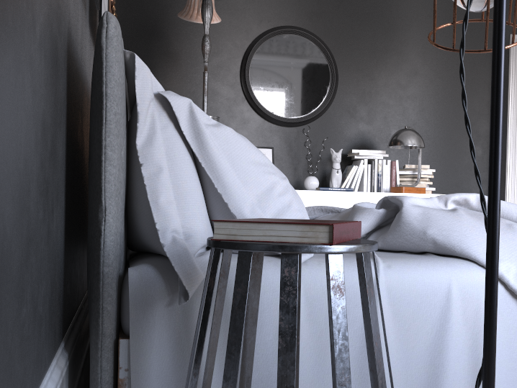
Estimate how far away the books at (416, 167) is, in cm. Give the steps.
Endpoints: (403, 167), (430, 167)
True span ≈ 25.2 cm
Span in pixels = 430 - 403 = 27 px
Focal length ≈ 640 px
Distance = focal length * true span / span in pixels = 640 * 25.2 / 27 = 597.3 cm
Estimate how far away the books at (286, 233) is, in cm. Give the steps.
Endpoints: (212, 229), (361, 233)
True span ≈ 35.6 cm
Span in pixels = sqrt((361 - 212)^2 + (233 - 229)^2) = 149 px
Distance = focal length * true span / span in pixels = 640 * 35.6 / 149 = 152.9 cm
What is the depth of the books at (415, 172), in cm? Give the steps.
Endpoints: (398, 172), (434, 172)
True span ≈ 33.2 cm
Span in pixels = 434 - 398 = 36 px
Distance = focal length * true span / span in pixels = 640 * 33.2 / 36 = 590.2 cm
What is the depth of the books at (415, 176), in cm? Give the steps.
Endpoints: (399, 177), (433, 175)
True span ≈ 31.4 cm
Span in pixels = sqrt((433 - 399)^2 + (177 - 175)^2) = 34 px
Distance = focal length * true span / span in pixels = 640 * 31.4 / 34 = 591.1 cm
